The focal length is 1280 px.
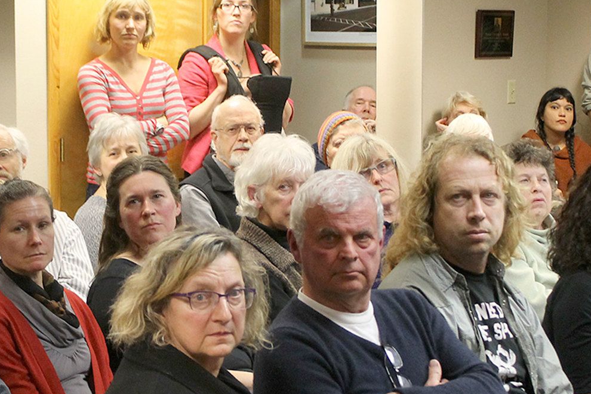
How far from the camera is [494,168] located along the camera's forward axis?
3.34 metres

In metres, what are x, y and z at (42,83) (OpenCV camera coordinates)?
(-1.16, -0.52, 5.79)

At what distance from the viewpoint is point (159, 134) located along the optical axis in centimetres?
584

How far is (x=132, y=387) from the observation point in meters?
2.35

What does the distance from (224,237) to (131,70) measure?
3.47 meters

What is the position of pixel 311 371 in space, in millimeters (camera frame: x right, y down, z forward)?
(32, 344, 2514)

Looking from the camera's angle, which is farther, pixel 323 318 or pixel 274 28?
pixel 274 28

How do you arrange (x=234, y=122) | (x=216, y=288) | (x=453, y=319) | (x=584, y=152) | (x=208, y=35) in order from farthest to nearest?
(x=584, y=152)
(x=208, y=35)
(x=234, y=122)
(x=453, y=319)
(x=216, y=288)

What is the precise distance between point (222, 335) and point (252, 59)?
4212 mm

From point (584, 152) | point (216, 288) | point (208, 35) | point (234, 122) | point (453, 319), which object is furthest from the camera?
point (584, 152)

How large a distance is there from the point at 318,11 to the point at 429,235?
539cm

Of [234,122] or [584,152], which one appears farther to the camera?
[584,152]

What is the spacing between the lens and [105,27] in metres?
5.89

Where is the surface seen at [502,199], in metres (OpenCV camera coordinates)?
(0.52, 0.01, 3.26)

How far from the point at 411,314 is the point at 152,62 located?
346 centimetres

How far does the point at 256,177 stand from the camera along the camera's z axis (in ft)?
12.7

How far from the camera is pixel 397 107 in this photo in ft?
19.6

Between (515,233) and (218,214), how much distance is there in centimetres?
147

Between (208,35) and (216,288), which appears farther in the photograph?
(208,35)

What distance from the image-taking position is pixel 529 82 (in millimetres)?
8465

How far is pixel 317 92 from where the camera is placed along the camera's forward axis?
8513 millimetres

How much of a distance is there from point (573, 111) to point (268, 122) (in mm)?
2388

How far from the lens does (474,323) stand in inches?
122
